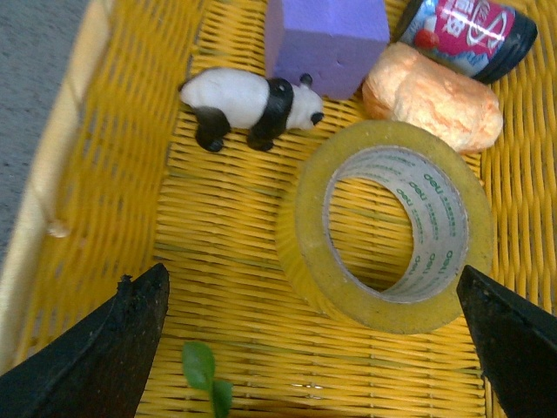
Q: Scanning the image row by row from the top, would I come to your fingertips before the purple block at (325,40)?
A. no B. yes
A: A.
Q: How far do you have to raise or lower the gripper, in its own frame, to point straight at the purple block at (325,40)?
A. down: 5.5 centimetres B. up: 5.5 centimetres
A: B.
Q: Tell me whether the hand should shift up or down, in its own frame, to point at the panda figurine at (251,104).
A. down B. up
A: B.
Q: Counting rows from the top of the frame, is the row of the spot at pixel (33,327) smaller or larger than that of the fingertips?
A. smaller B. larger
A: B.
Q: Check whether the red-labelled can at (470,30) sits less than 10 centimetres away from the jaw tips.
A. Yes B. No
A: B.
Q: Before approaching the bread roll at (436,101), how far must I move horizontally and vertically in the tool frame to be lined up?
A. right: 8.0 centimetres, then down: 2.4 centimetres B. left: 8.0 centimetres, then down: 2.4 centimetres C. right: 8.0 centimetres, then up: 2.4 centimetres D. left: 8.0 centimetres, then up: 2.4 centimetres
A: C.
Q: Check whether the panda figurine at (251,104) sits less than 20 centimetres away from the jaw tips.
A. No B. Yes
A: B.
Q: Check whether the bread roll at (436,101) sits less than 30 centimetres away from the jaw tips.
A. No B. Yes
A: B.
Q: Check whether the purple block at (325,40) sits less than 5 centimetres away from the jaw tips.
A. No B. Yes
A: A.
